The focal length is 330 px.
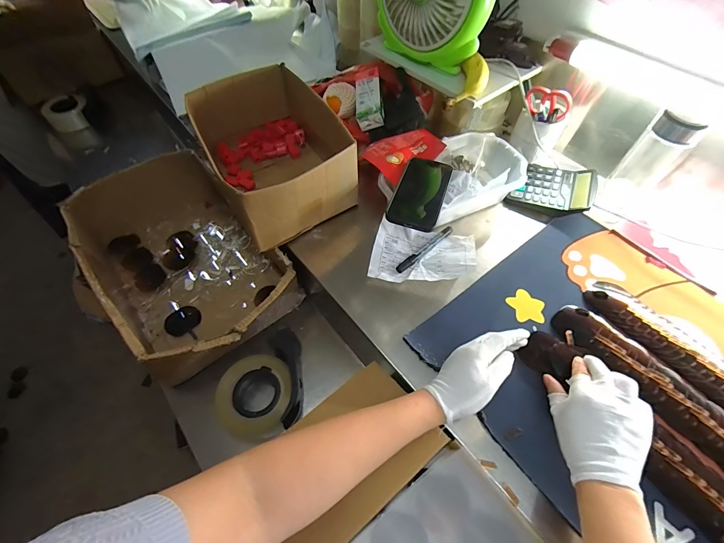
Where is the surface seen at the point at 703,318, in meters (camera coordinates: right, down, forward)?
(0.508, 0.070, 0.486)

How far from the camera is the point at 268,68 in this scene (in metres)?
0.681

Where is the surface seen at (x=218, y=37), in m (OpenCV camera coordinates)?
(-0.348, -0.568, 0.791)

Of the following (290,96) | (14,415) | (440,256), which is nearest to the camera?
(440,256)

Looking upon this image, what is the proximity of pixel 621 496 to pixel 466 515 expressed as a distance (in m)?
0.161

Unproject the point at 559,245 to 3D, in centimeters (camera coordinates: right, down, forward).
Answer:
(34.6, -4.5, 57.1)

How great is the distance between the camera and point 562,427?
1.220 feet

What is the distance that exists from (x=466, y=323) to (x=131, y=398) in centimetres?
137.5

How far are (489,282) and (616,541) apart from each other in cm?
32.6

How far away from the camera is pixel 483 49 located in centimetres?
64.9

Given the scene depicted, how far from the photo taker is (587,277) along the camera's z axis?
532 mm

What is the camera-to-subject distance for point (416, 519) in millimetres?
383

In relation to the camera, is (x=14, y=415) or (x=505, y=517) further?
(x=14, y=415)

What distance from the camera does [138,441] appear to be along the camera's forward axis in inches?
43.84

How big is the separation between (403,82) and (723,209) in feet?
2.127

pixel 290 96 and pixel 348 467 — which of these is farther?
pixel 290 96

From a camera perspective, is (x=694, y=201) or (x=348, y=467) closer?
(x=348, y=467)

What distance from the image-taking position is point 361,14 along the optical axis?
77.3cm

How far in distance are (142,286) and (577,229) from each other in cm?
84.3

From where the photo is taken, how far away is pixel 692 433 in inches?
15.62

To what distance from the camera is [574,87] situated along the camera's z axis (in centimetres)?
68.1

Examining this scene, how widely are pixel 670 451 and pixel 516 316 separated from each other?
0.220 metres

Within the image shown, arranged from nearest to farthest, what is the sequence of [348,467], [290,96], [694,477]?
[348,467], [694,477], [290,96]
